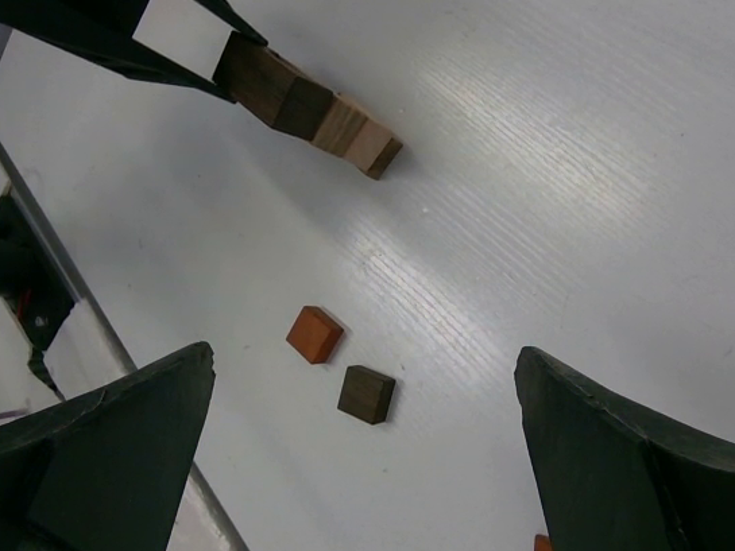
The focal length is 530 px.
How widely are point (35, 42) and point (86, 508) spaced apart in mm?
705

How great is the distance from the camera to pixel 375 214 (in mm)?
356

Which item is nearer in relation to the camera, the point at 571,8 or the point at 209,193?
the point at 571,8

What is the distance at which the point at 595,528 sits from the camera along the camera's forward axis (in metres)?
0.091

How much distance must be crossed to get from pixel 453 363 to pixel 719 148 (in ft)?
0.583

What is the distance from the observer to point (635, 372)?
0.867ft

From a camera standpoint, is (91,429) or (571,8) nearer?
(91,429)

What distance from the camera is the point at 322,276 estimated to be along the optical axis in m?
0.376

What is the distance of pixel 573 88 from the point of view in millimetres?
293

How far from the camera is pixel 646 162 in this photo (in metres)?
0.270

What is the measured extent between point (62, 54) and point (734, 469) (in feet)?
2.305

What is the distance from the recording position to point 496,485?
29.8 cm

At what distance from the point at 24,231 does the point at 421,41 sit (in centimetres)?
48.2

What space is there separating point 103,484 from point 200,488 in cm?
37.0

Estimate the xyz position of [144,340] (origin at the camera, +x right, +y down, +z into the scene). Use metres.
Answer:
(-0.200, 0.059, 0.480)

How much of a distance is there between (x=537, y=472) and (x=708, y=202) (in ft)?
0.647

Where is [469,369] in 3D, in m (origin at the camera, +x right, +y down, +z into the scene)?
(0.061, 0.056, 0.312)

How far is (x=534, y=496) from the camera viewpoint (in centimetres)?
28.6

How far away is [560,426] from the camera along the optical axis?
110 mm

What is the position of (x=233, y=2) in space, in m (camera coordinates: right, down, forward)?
(-0.111, -0.228, 0.448)

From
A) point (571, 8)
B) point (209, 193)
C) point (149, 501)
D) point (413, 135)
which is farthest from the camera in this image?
point (209, 193)

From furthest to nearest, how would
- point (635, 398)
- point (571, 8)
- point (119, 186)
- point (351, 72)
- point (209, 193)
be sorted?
point (119, 186) > point (209, 193) > point (351, 72) > point (571, 8) > point (635, 398)

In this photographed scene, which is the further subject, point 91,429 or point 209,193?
point 209,193
